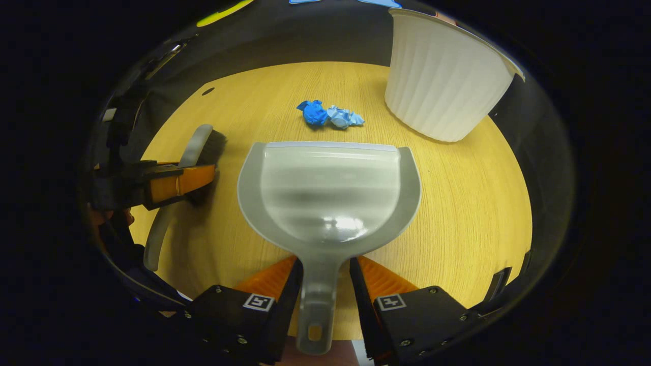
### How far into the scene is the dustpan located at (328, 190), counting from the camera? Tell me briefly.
Roughly 17.5 cm from the viewpoint.

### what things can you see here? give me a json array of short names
["dustpan", "brush", "white ribbed bin", "crumpled blue paper", "table", "robot grippers"]

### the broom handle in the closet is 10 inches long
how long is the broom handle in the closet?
the broom handle in the closet is 10 inches long.

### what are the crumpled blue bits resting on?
the wooden table

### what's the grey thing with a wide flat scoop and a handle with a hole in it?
it's a dustpan.

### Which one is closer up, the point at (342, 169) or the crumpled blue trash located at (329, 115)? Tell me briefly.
That would be the point at (342, 169).

